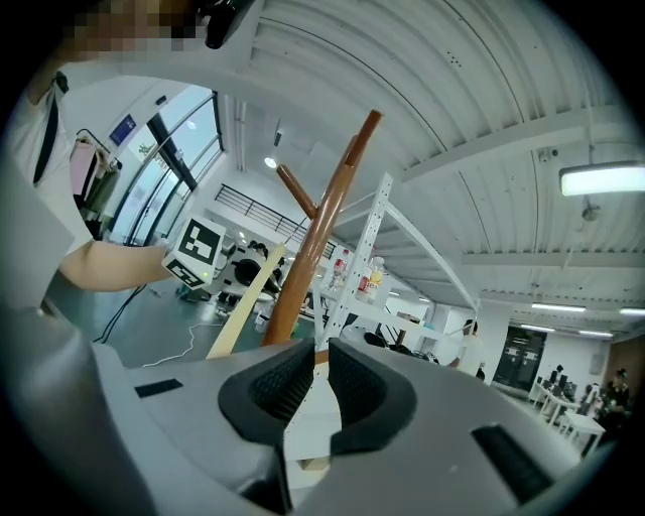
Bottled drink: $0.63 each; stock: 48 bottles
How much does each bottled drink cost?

$0.63

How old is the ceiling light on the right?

The photo can't show how old the light is.

So how far away from us is the rack pole near <311, 243> in this picture? In inches, please. Roughly is fine.

7 in.

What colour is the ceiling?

White

Pixel <397, 132> is how far from the camera? In inches, please. Roughly is fine.

39 in.

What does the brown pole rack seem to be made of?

Wood

